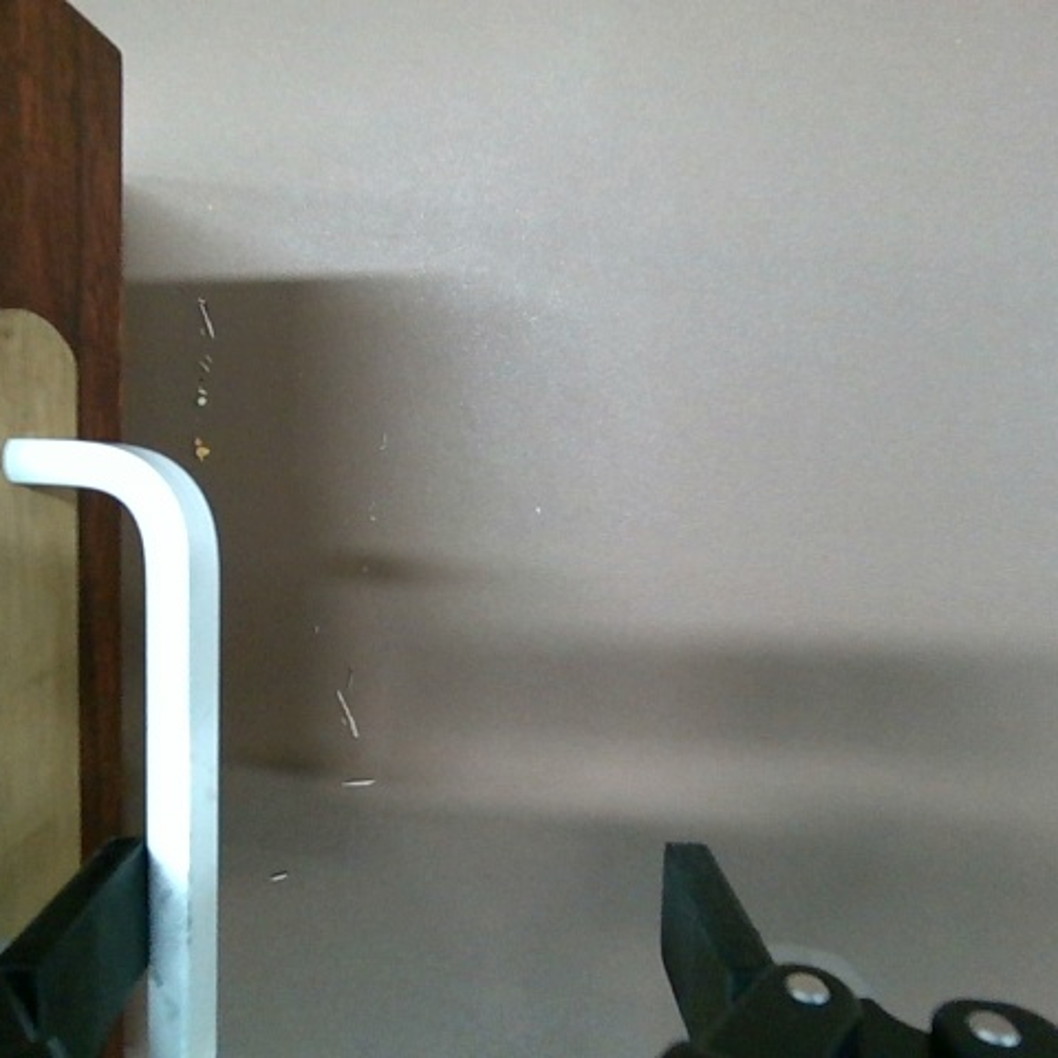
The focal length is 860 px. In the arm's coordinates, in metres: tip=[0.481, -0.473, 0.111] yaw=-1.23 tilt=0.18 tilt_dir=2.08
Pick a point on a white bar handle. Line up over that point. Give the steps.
White bar handle: at (159, 494)
Spot straight below the gripper: (501, 683)
Gap right in the image ≈ -0.035 m
Gap up in the image ≈ 0.072 m
Image right, in the arm's axes = (cos(yaw), sin(yaw)) = (cos(-1.23), sin(-1.23)) = (0.334, -0.942)
Image up, in the arm's axes = (-sin(yaw), cos(yaw)) = (0.942, 0.334)
Move = gap right · image right + gap up · image up = -0.035 · (0.334, -0.942) + 0.072 · (0.942, 0.334) = (0.056, 0.057) m
New position = tip + move = (0.481, -0.473) + (0.056, 0.057) = (0.537, -0.416) m
Length of the move = √(0.056² + 0.057²) = 0.080 m
Lined up already (within 0.02 m)? 0.080 ≥ 0.02, so no
